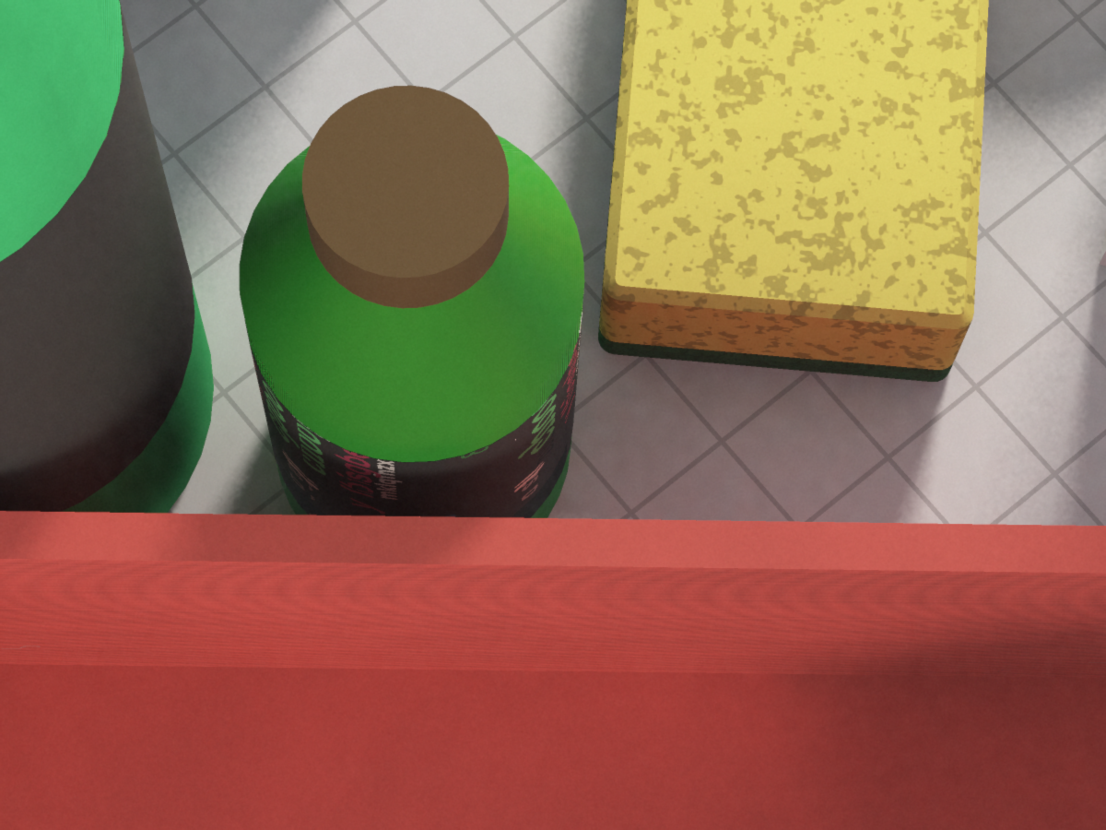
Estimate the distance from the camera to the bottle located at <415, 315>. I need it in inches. 18 inches
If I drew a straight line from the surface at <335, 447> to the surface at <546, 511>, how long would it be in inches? 3 inches
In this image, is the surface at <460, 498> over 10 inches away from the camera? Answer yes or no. yes
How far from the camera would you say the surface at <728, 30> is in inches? 22 inches
